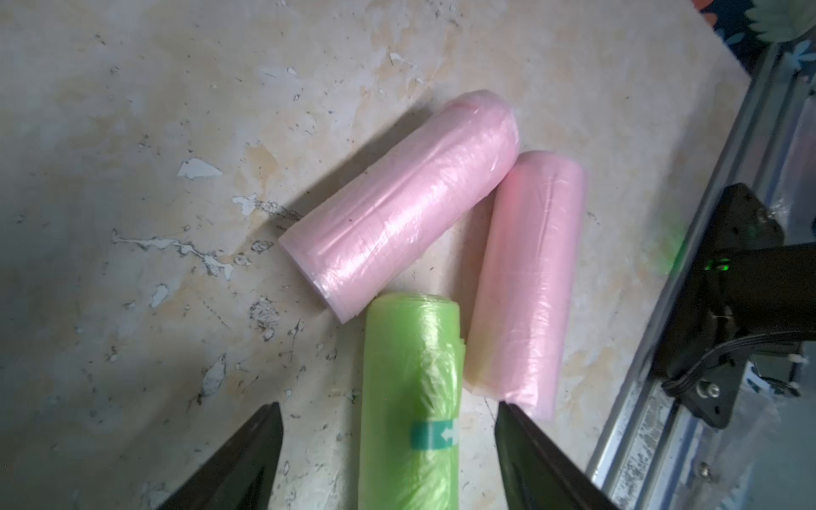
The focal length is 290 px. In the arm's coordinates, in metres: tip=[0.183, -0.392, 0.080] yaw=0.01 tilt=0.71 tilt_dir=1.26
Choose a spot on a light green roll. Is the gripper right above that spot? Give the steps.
Light green roll: at (415, 346)
Going straight down, the gripper lands at: (374, 392)
Offset right in the image ≈ 0.017 m
Offset up in the image ≈ 0.019 m
Image right, in the arm's axes = (cos(yaw), sin(yaw)) = (cos(0.01), sin(0.01)) = (1.000, 0.010)
Image up, in the arm's axes = (-sin(yaw), cos(yaw)) = (-0.010, 1.000)
Move = offset right * image right + offset up * image up = 0.017 * (1.000, 0.010) + 0.019 * (-0.010, 1.000) = (0.017, 0.019) m
Goal = tip + move = (0.183, -0.392) + (0.017, 0.019) = (0.200, -0.373) m
Length of the move = sqrt(0.017^2 + 0.019^2) = 0.025 m
Lined up (within 0.02 m)? 0.025 >= 0.02, so no
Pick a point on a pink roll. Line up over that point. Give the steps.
Pink roll: at (372, 229)
Going straight down, the gripper lands at: (374, 392)
Offset right in the image ≈ -0.004 m
Offset up in the image ≈ 0.067 m
Image right, in the arm's axes = (cos(yaw), sin(yaw)) = (cos(0.01), sin(0.01)) = (1.000, 0.010)
Image up, in the arm's axes = (-sin(yaw), cos(yaw)) = (-0.010, 1.000)
Move = offset right * image right + offset up * image up = -0.004 * (1.000, 0.010) + 0.067 * (-0.010, 1.000) = (-0.005, 0.067) m
Goal = tip + move = (0.183, -0.392) + (-0.005, 0.067) = (0.178, -0.325) m
Length of the move = sqrt((-0.005)^2 + 0.067^2) = 0.067 m
Lined up before the move (within 0.02 m)? 0.067 >= 0.02, so no
